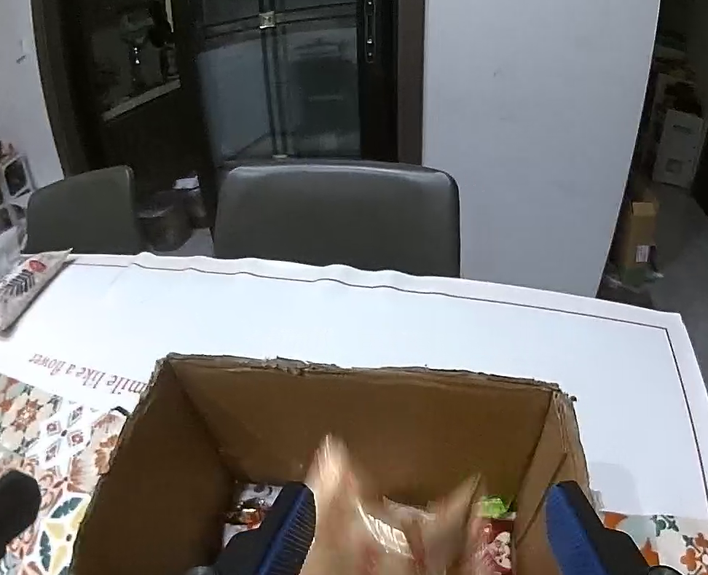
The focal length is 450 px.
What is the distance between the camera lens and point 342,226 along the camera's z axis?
2.025 ft

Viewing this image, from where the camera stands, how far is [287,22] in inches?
47.89

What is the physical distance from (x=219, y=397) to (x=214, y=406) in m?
0.012

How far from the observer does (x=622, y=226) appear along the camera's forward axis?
119.6 cm

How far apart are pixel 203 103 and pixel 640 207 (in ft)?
4.811

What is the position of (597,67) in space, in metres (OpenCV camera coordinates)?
(0.581, -0.598, 0.933)

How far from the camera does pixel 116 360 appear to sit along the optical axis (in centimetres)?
49.2

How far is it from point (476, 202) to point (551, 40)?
0.530 m

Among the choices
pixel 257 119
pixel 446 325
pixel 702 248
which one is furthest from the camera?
pixel 702 248

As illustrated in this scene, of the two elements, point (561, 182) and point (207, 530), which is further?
point (561, 182)

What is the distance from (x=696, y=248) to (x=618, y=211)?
4.497 feet

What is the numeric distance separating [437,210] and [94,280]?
55.0cm

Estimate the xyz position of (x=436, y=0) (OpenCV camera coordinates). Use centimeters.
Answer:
(17.0, -75.0, 97.4)

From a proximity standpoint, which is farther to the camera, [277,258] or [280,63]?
[280,63]

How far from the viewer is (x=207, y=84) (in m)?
1.409

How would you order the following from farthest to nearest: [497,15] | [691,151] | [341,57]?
[691,151] → [341,57] → [497,15]

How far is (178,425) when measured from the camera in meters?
0.259

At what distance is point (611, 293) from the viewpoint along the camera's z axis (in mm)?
1318

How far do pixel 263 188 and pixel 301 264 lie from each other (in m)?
0.131

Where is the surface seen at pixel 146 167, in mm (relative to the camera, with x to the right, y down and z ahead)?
(-1098, -661, 2135)

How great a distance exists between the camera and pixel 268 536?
0.083 meters

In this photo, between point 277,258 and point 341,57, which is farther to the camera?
point 341,57

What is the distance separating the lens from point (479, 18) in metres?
0.969
